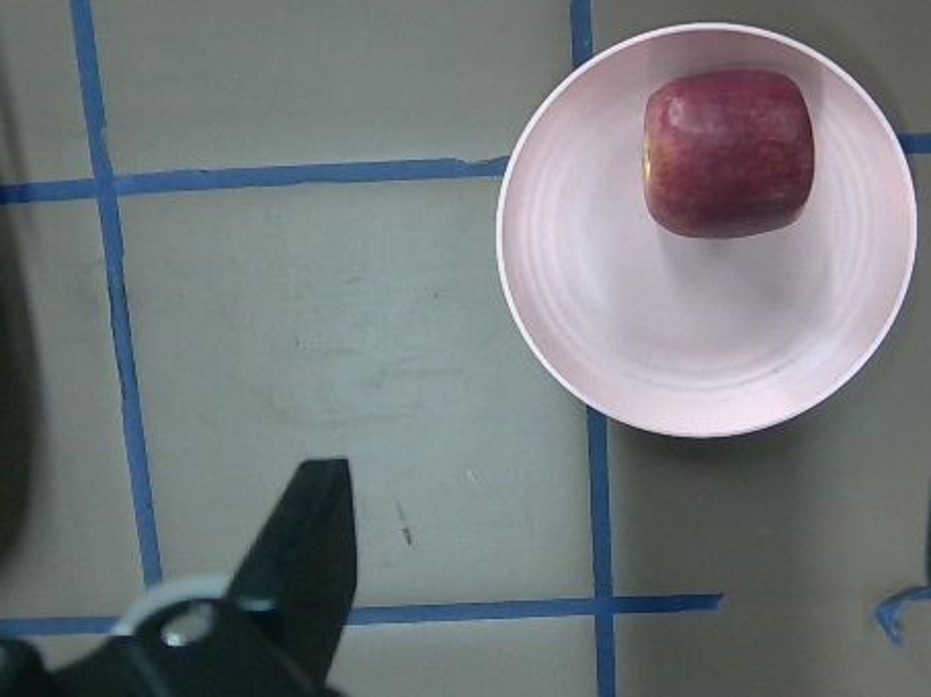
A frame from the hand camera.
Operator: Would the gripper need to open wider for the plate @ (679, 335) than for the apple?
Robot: yes
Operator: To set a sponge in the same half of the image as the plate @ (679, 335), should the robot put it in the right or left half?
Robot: right
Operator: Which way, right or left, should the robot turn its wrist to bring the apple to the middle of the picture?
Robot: right
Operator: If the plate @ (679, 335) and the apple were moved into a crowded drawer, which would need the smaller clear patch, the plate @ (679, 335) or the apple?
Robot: the apple
